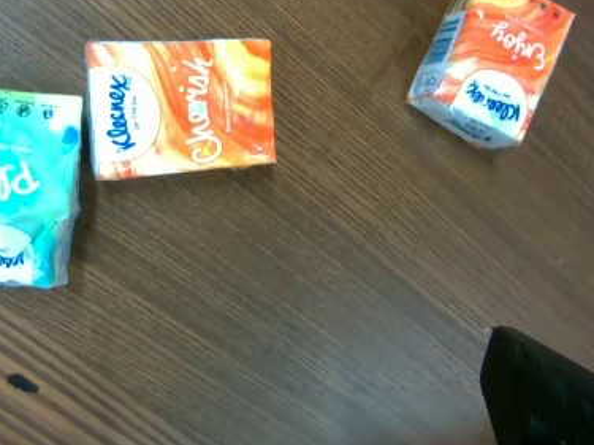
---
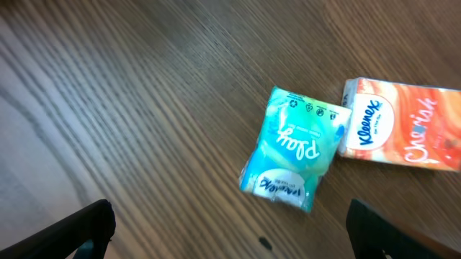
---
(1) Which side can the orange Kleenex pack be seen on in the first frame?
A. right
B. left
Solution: B
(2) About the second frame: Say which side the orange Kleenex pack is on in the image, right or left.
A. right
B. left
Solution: A
